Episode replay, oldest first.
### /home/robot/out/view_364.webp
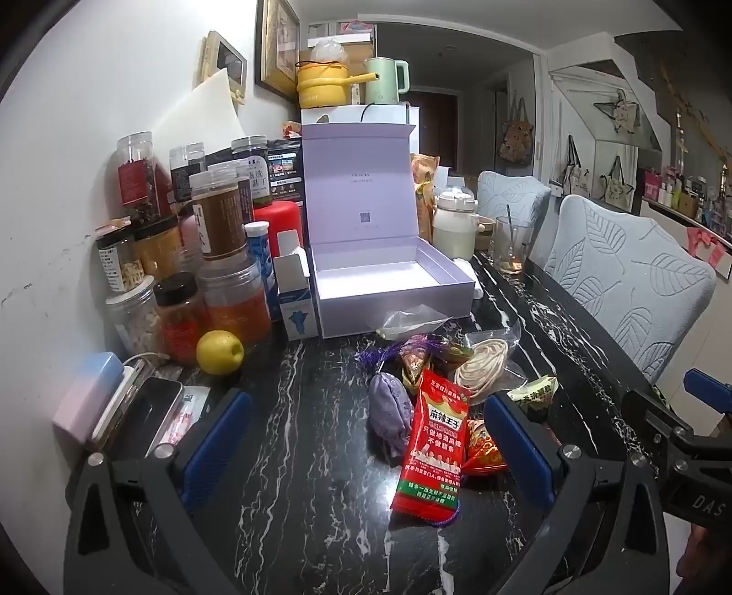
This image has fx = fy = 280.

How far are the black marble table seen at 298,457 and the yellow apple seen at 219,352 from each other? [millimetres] Taking depth into account, the black marble table seen at 298,457 and the yellow apple seen at 219,352 are 146 mm apart.
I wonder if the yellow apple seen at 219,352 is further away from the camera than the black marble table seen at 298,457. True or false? True
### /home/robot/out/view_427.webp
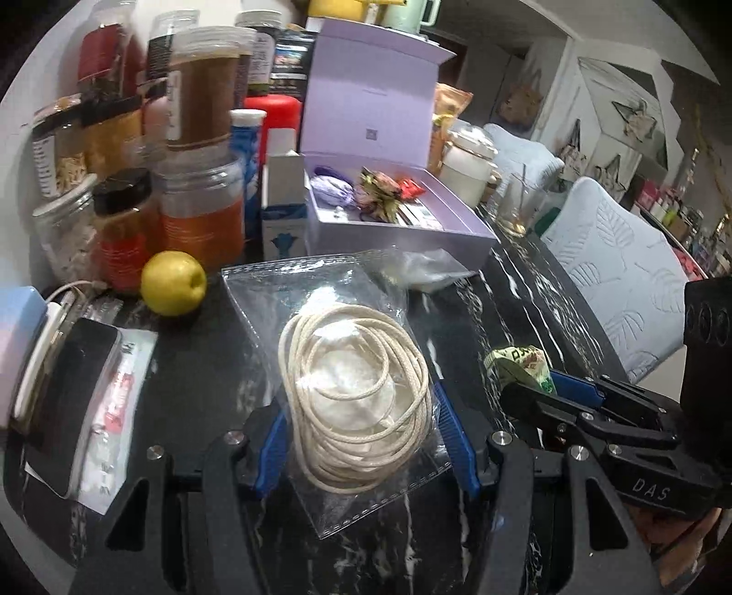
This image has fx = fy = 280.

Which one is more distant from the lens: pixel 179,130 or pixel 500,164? Between pixel 179,130 and pixel 500,164, the greater distance from the camera belongs to pixel 500,164.
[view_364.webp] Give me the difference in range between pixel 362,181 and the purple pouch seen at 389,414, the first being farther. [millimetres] Compared with the purple pouch seen at 389,414, pixel 362,181 is farther from the lens by 307 mm.
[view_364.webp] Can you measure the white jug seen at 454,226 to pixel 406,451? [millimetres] Taking depth into account, the white jug seen at 454,226 and pixel 406,451 are 457 mm apart.
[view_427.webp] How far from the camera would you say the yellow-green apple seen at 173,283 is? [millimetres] The camera is separated from the yellow-green apple seen at 173,283 by 176 mm.
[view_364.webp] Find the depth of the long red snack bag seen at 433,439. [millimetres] Relative to the camera, the long red snack bag seen at 433,439 sits at a depth of 202 mm.
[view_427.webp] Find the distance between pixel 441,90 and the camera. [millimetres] The picture puts pixel 441,90 at a depth of 404 mm.
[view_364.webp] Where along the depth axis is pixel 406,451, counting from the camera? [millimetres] The depth of pixel 406,451 is 197 mm.
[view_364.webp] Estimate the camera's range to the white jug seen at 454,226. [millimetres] Judging by eye, the white jug seen at 454,226 is 528 mm from the camera.
